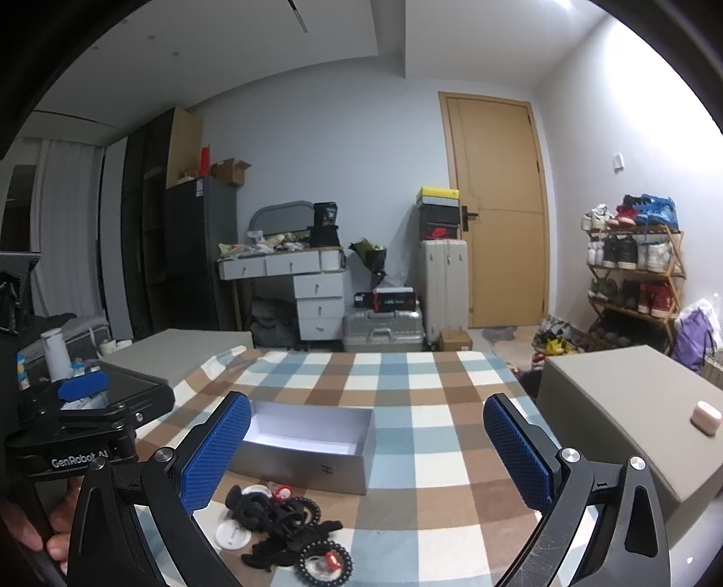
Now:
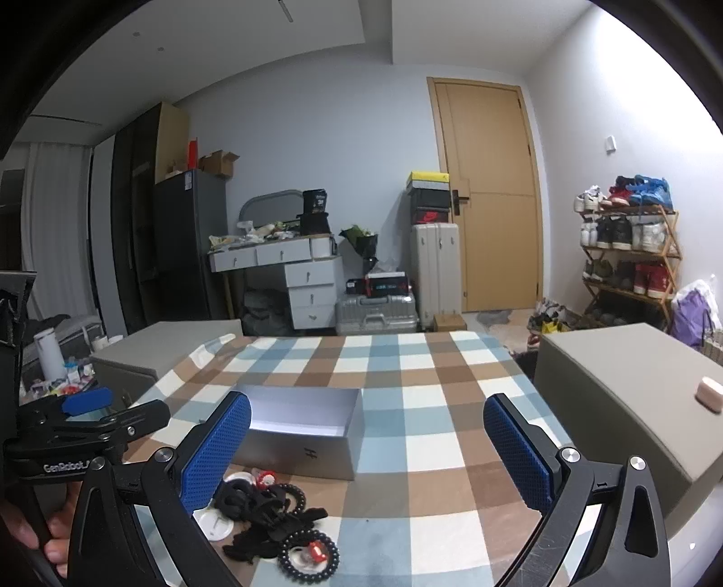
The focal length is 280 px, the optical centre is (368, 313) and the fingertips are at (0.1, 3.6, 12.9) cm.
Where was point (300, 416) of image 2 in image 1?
[313, 433]
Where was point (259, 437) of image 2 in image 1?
[273, 452]
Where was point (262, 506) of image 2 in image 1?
[283, 519]
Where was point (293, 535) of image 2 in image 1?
[311, 545]
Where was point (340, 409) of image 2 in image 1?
[353, 427]
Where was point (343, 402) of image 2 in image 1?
[355, 420]
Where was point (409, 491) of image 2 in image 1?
[417, 505]
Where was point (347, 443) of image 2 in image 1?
[362, 461]
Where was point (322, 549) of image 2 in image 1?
[337, 558]
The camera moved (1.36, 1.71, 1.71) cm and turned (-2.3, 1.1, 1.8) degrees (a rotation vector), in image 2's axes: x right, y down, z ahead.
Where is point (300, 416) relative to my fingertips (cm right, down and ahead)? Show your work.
Same point in image 1: (313, 433)
Lens distortion: too large to triangulate
Depth by eye ≈ 35.5 cm
Right of the camera ≈ -9.4 cm
Down from the camera ≈ 14.0 cm
Offset = (right, down, depth) - fingertips = (-9.4, 14.0, 35.5) - (0.1, 3.6, 12.9) = (-9.5, 10.4, 22.6) cm
If I closed now, would that point be between the fingertips? no
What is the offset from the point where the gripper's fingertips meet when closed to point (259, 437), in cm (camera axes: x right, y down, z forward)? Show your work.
Same point in image 1: (273, 452)
Lens distortion: too large to triangulate
Depth by eye ≈ 25.8 cm
Right of the camera ≈ -11.5 cm
Down from the camera ≈ 13.0 cm
Offset = (right, down, depth) - fingertips = (-11.5, 13.0, 25.8) - (0.1, 3.6, 12.9) = (-11.6, 9.4, 12.9) cm
If I closed now, would that point be between the fingertips? no
